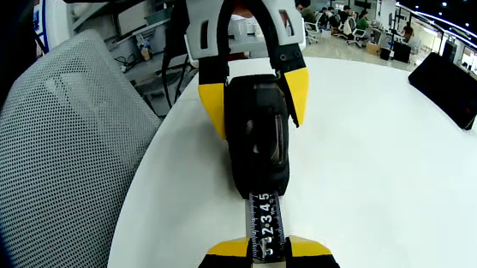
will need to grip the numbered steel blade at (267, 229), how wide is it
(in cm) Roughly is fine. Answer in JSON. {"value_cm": 2}
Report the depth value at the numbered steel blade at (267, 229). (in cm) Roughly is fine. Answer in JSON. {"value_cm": 12}
